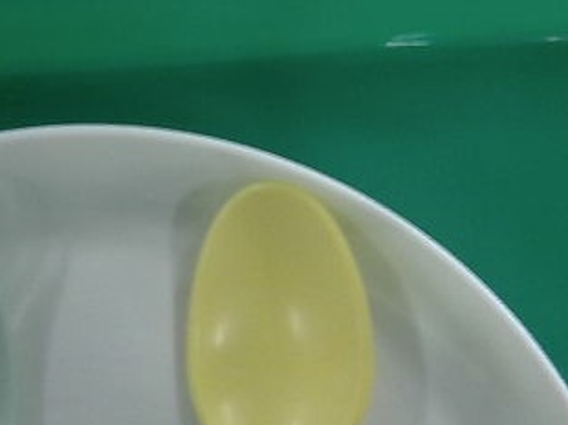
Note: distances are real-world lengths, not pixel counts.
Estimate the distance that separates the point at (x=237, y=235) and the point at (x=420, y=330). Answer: Approximately 37 mm
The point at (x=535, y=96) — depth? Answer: Approximately 169 mm
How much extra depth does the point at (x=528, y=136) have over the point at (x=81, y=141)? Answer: Approximately 29 mm
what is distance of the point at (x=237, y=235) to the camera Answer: Approximately 151 mm
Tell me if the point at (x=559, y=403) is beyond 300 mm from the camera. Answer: No
